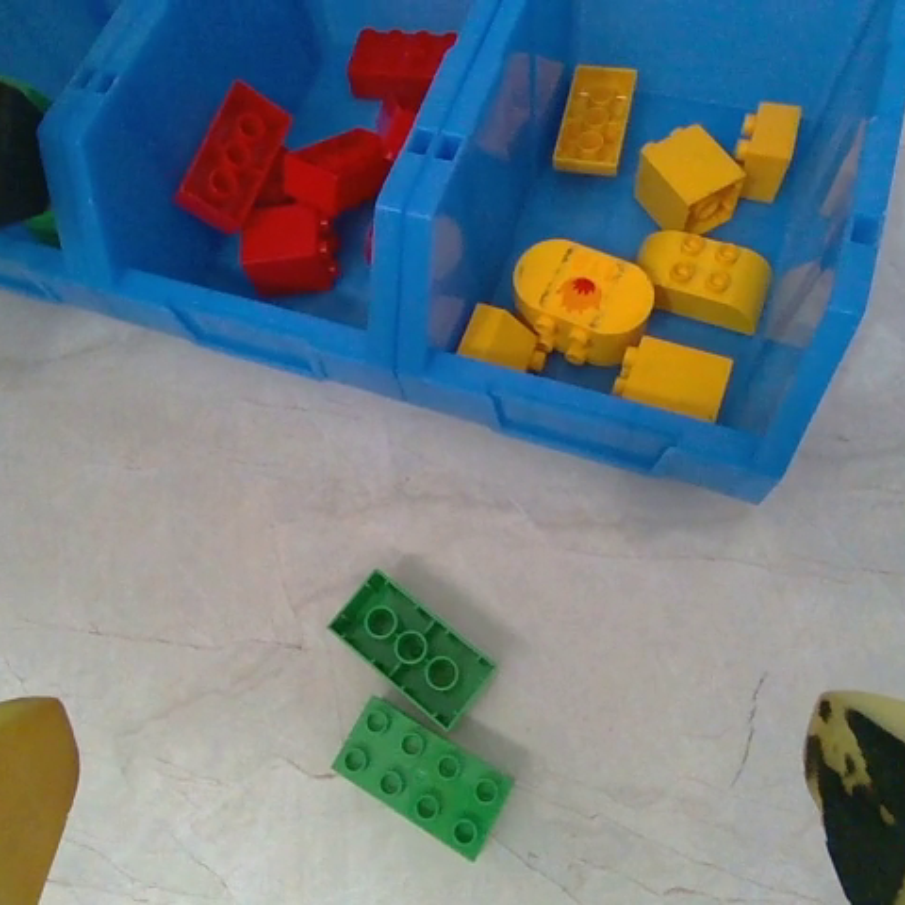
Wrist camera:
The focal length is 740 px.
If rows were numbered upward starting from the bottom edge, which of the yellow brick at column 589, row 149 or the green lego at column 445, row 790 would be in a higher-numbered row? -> the yellow brick
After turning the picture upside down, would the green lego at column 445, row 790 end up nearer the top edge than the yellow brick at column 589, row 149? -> yes
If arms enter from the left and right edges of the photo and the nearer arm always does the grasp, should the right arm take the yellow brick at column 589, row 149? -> yes
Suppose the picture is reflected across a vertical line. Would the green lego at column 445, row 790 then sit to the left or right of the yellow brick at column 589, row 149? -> right
